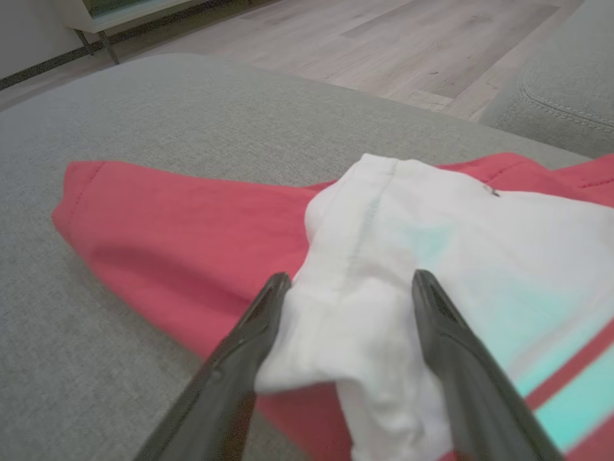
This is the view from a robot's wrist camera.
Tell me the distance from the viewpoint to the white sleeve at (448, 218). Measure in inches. Around 4.6in
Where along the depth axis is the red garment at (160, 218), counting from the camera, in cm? Around 13.4cm
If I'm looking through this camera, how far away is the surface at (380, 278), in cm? Around 10.1cm
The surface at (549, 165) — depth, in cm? Around 16.8cm
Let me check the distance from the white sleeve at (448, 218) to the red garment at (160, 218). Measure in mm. Around 113mm
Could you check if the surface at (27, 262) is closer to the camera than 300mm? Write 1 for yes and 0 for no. 1
